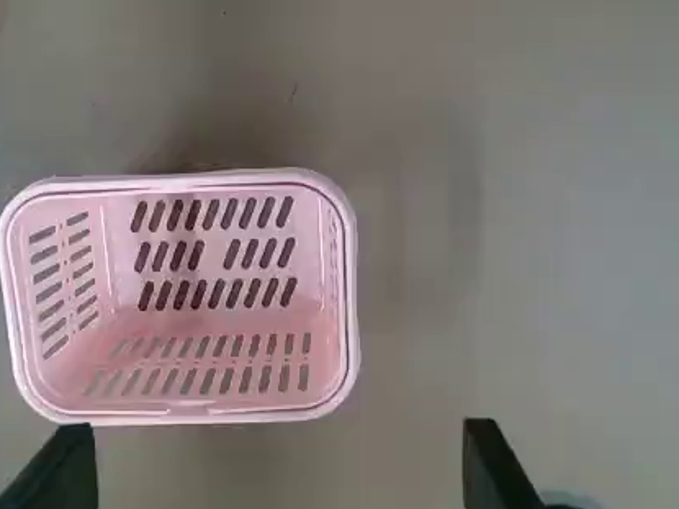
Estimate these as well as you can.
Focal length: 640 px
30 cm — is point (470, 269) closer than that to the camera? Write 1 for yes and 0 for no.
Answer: 0
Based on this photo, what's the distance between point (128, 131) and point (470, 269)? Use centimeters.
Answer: 36.2
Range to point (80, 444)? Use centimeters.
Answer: 13.3
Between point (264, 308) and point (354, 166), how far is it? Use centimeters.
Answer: 17.0
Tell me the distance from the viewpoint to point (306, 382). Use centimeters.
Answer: 53.8
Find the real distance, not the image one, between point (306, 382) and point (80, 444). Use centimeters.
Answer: 41.1
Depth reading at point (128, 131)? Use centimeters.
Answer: 60.3
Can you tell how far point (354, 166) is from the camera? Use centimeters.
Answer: 61.0
